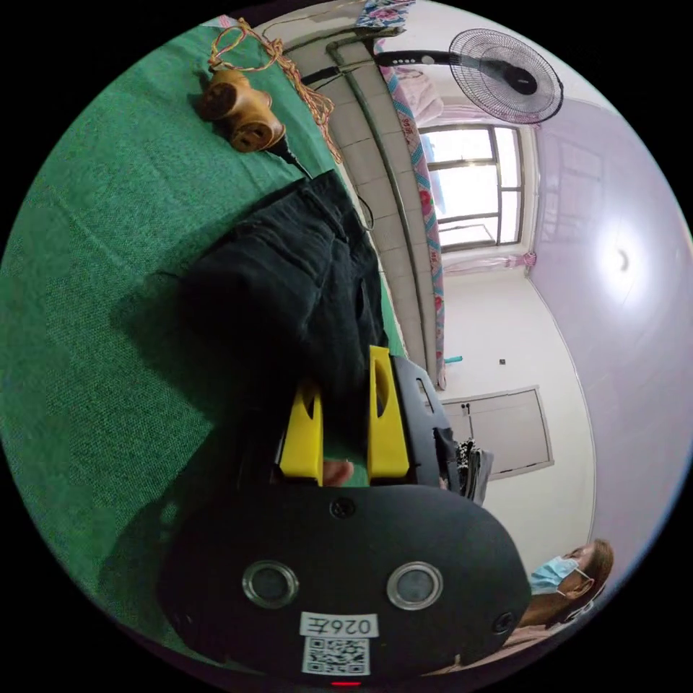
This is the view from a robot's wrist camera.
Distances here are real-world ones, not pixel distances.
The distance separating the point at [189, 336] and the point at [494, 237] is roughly 4.4 meters.
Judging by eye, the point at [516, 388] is 2.3 meters from the camera.
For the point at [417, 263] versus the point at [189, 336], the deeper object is the point at [417, 263].
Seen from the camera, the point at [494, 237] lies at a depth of 2.8 meters.
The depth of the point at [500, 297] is 3.0 meters.
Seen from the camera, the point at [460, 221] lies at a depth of 2.7 meters.
